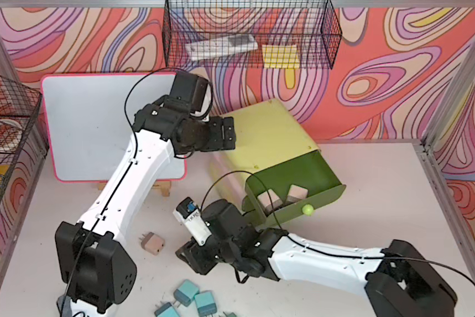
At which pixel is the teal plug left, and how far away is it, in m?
(166, 313), 0.874 m
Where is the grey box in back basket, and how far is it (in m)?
(233, 43), 0.901 m
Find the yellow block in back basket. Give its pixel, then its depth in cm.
(275, 53), 92.3 cm
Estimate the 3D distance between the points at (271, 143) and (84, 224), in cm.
49.9
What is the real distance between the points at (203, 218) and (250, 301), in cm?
30.9
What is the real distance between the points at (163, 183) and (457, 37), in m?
0.824
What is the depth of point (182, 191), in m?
1.095
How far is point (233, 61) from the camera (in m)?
1.074
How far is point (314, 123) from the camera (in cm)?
120.9
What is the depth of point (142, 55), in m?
1.040
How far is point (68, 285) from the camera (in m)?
0.583
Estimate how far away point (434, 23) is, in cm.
98.3
